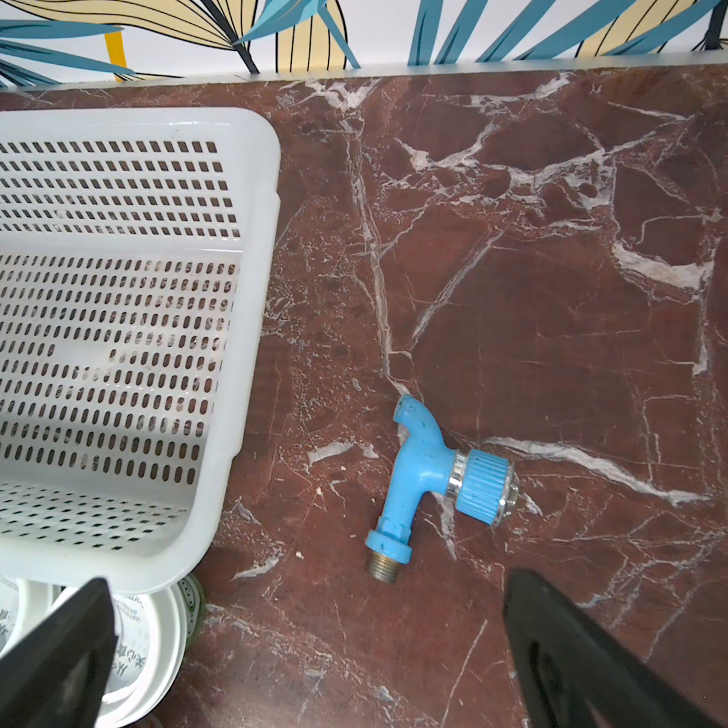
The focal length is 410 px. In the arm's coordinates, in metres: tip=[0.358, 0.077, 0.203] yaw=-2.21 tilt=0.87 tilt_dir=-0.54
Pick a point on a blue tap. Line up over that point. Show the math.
Blue tap: pixel (423, 479)
Where the gripper would land: (344, 560)
Offset right in the image ~ 0.052 m
Offset up in the image ~ 0.045 m
Image right, in the arm's axes = (cos(yaw), sin(yaw)) = (cos(-2.21), sin(-2.21)) = (-0.597, -0.803)
Image up, in the arm's axes = (-sin(yaw), cos(yaw)) = (0.803, -0.597)
Move = offset right * image right + offset up * image up = 0.052 * (-0.597, -0.803) + 0.045 * (0.803, -0.597) = (0.005, -0.069) m
New position = tip + move = (0.358, 0.077) + (0.005, -0.069) = (0.363, 0.008) m
Distance to move = sqrt(0.005**2 + (-0.069)**2) = 0.069 m
Lined up before the move (within 0.02 m)? 0.069 >= 0.02, so no
